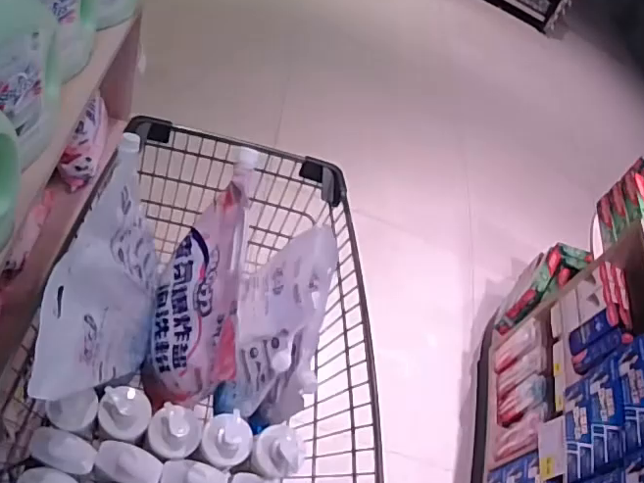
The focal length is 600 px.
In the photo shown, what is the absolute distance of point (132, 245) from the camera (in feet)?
2.671

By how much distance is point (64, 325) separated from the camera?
24.41 inches

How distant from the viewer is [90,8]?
88.6cm

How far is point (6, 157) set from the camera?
2.082ft

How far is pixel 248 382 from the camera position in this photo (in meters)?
0.924
